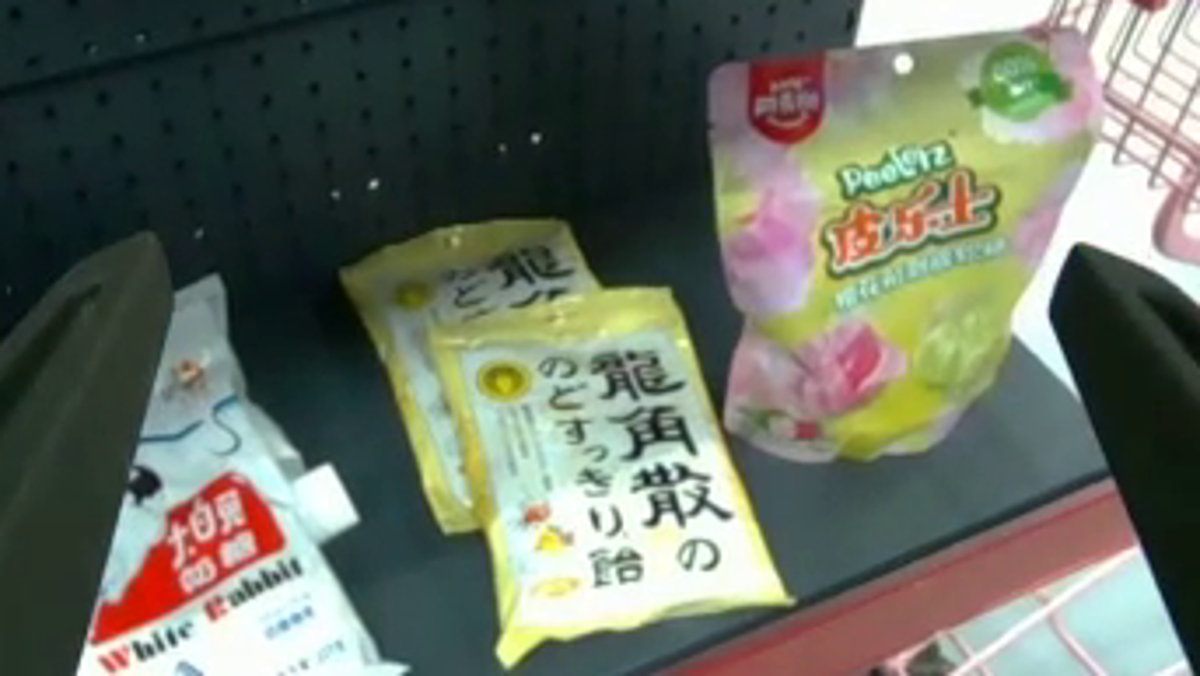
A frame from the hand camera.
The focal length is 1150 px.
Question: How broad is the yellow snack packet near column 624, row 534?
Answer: Maybe 12.0 cm.

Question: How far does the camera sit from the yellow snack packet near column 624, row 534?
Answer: The depth is 50.8 cm.

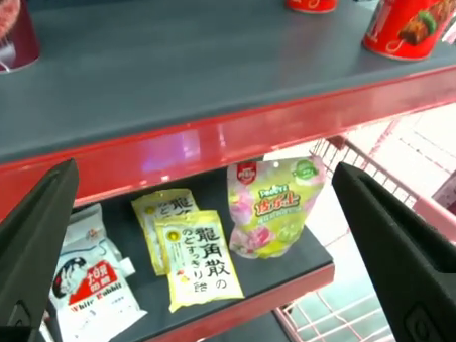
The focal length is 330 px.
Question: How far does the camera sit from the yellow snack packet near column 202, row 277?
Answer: The depth is 58.0 cm.

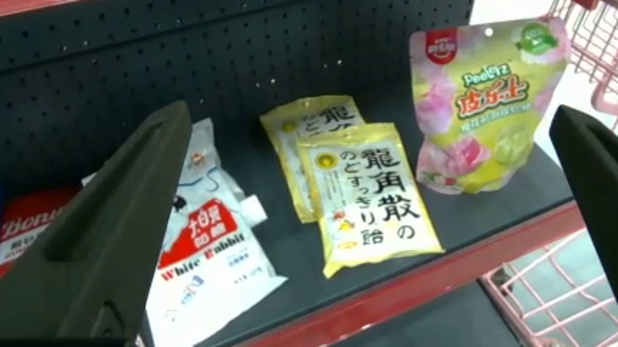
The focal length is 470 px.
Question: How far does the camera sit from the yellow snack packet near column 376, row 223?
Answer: The depth is 50.8 cm.

